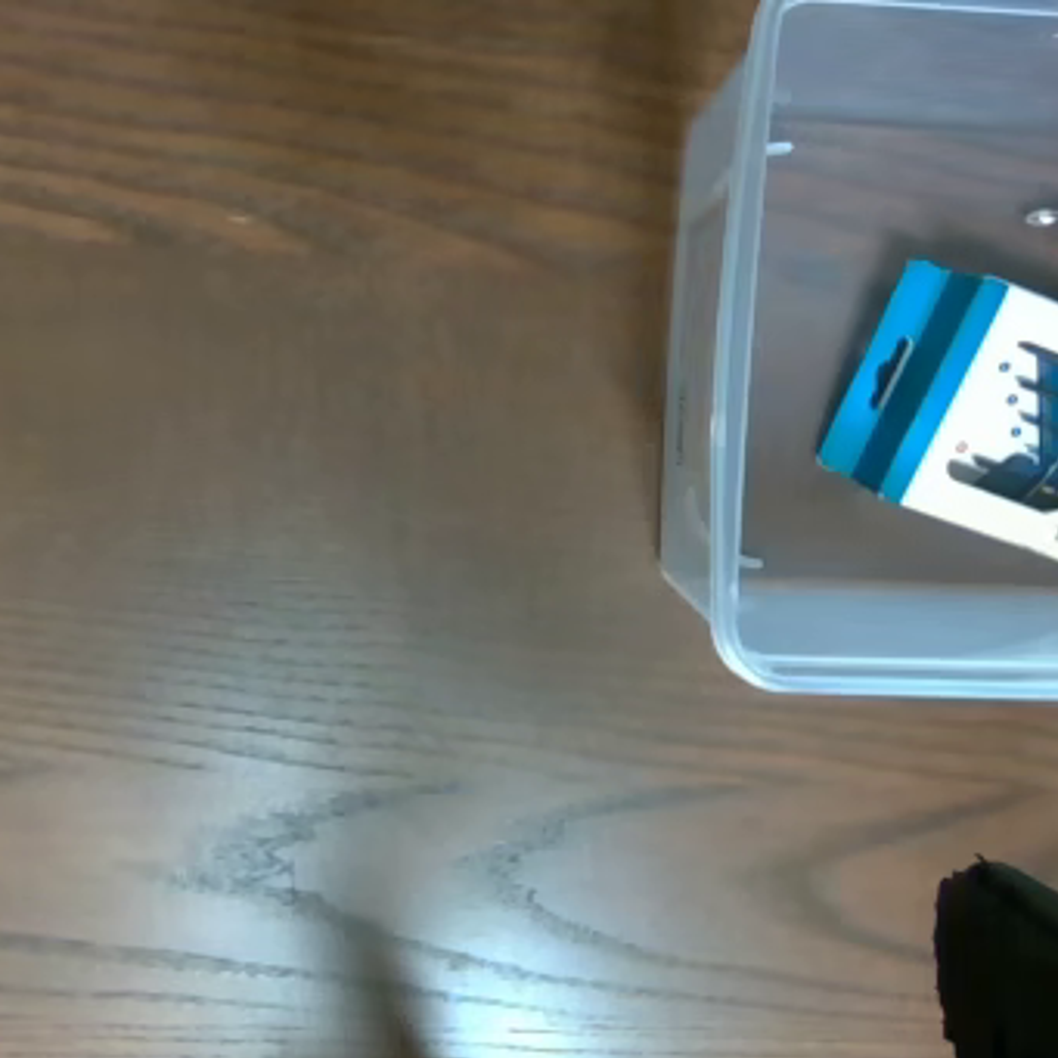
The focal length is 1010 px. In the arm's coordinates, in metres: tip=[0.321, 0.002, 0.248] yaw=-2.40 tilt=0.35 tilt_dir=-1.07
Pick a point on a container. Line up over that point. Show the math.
Container: pixel (910, 122)
Where the gripper would land: (382, 572)
Offset right in the image ≈ 0.181 m
Offset up in the image ≈ 0.158 m
Image right, in the arm's axes = (cos(yaw), sin(yaw)) = (cos(-2.40), sin(-2.40)) = (-0.737, -0.675)
Image up, in the arm's axes = (-sin(yaw), cos(yaw)) = (0.675, -0.737)
Move = offset right * image right + offset up * image up = 0.181 * (-0.737, -0.675) + 0.158 * (0.675, -0.737) = (-0.027, -0.239) m
New position = tip + move = (0.321, 0.002) + (-0.027, -0.239) = (0.294, -0.237) m
Distance to move = sqrt((-0.027)^2 + (-0.239)^2) = 0.241 m
Already lined up (within 0.02 m)? 0.241 >= 0.02, so no
